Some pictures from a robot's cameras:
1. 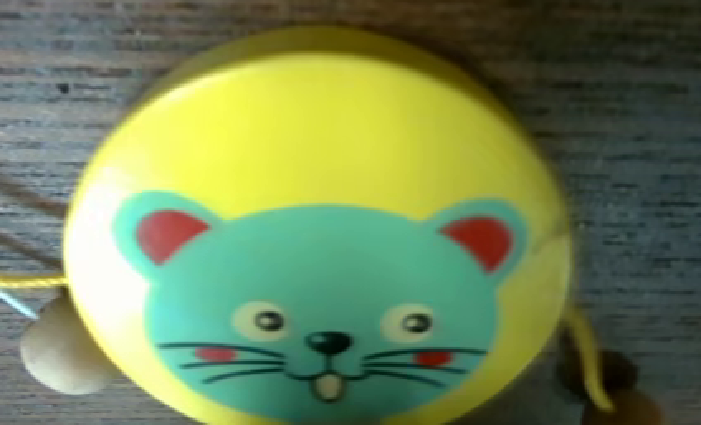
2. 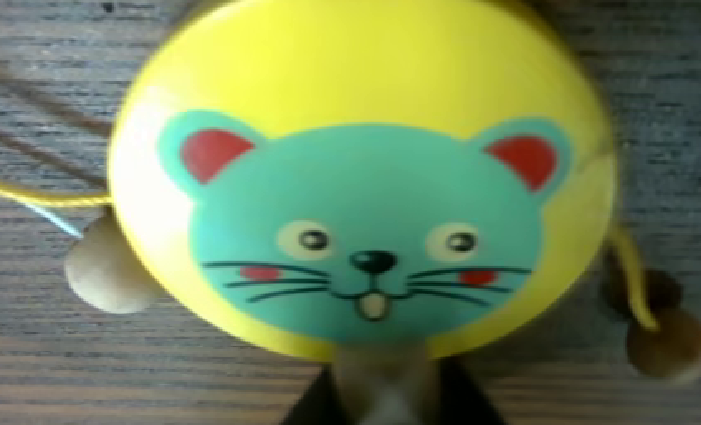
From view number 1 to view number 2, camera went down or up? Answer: Down
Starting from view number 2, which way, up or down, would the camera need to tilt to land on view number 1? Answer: Up
